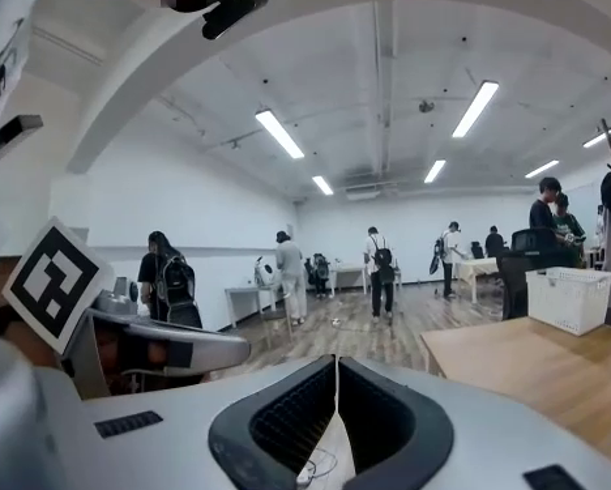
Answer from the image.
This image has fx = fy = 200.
lens-to-surface at x=172, y=188 distance ... 260 centimeters
real distance the surface at x=260, y=354 to the surface at x=427, y=319 ... 253 centimeters
camera distance difference the surface at x=396, y=272 vs the surface at x=260, y=354 ... 94 centimeters
shallower of the surface at x=229, y=119 and the surface at x=368, y=135 ... the surface at x=229, y=119
direct distance the surface at x=396, y=272–the surface at x=229, y=119 ... 374 centimeters
depth to the surface at x=427, y=319 ... 260 centimeters
